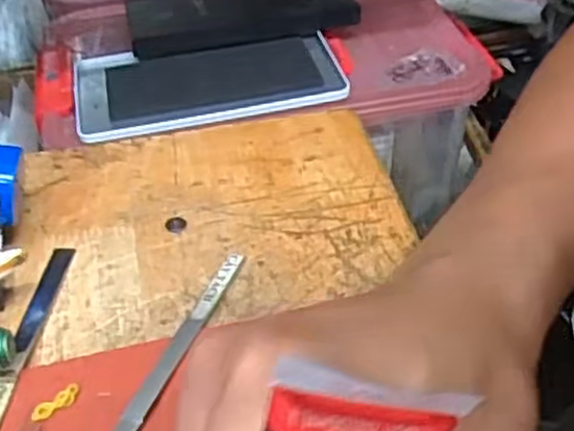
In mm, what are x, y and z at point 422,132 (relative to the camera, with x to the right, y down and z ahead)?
(98, -60, 571)

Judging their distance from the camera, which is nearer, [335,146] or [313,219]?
[313,219]

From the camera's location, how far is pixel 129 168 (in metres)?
0.43

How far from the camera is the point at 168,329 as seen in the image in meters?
0.35

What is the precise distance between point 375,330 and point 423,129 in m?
0.39

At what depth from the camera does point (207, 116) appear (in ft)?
1.66

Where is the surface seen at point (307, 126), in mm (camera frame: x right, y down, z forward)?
(12, -52, 461)

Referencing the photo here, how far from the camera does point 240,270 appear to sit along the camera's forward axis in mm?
373

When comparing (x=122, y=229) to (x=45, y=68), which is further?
(x=45, y=68)

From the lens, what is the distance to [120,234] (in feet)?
1.30

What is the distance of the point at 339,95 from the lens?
520 mm

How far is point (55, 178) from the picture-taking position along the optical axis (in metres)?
0.43

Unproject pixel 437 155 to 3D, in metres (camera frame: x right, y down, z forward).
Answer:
(0.112, -0.045, 0.591)

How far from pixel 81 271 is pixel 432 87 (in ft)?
0.91

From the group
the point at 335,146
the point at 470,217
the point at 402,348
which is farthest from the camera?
the point at 335,146

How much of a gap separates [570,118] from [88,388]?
21.6 centimetres

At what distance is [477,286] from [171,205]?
0.22 meters

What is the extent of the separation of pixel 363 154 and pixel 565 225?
0.20 metres

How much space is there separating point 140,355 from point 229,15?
1.066ft

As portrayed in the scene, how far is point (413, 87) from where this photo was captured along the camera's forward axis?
535 mm

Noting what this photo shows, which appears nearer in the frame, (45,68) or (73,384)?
(73,384)

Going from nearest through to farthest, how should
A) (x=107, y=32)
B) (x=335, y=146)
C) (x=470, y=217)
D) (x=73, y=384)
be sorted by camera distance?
(x=470, y=217)
(x=73, y=384)
(x=335, y=146)
(x=107, y=32)

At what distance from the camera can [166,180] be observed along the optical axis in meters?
0.43
